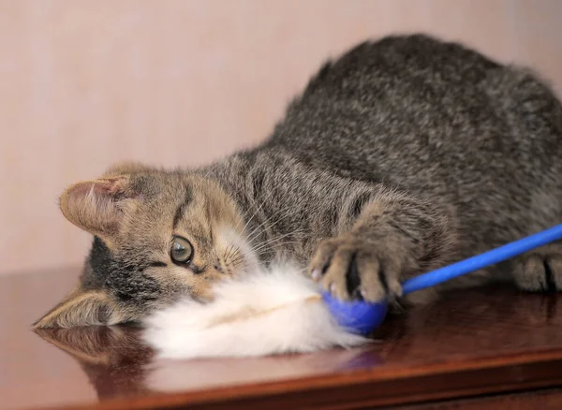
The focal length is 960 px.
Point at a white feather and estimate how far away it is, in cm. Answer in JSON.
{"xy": [249, 319], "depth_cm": 51.2}
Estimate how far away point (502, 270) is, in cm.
72.3
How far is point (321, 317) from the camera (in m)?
0.51
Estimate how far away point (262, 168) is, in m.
0.72
